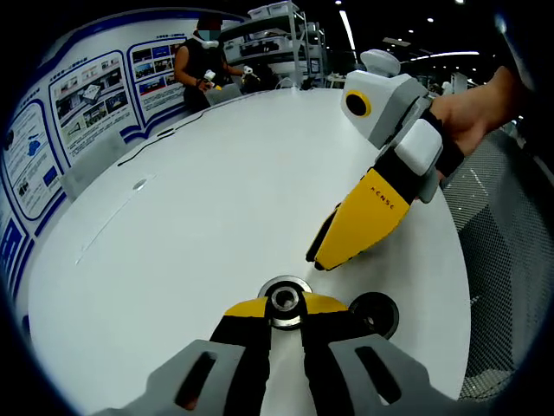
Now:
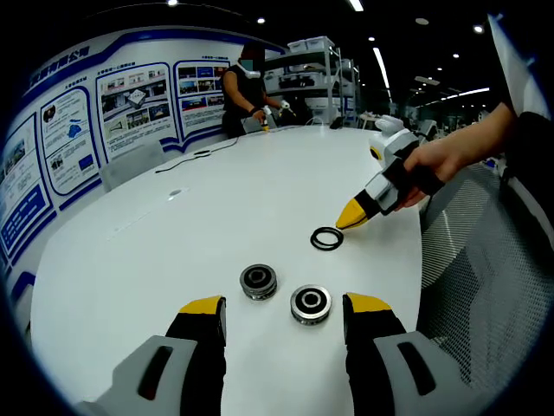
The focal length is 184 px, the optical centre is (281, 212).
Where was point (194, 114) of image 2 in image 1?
[153, 97]
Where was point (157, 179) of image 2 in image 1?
[120, 173]
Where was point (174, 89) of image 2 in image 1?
[130, 75]
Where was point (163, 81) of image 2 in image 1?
[117, 70]
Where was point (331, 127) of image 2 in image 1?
[302, 89]
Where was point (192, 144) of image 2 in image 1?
[155, 127]
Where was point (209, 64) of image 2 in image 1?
[165, 43]
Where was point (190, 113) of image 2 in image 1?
[149, 96]
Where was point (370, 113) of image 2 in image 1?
[337, 74]
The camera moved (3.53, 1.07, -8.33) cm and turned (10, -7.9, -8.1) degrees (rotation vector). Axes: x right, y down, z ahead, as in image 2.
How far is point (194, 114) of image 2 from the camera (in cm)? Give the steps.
Same point in image 1: (153, 97)
Lens distortion: too large to triangulate
Estimated depth ≈ 197.7 cm
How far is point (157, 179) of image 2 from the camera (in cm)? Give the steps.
Same point in image 1: (120, 173)
Lens distortion: too large to triangulate
Estimated depth ≈ 63.3 cm
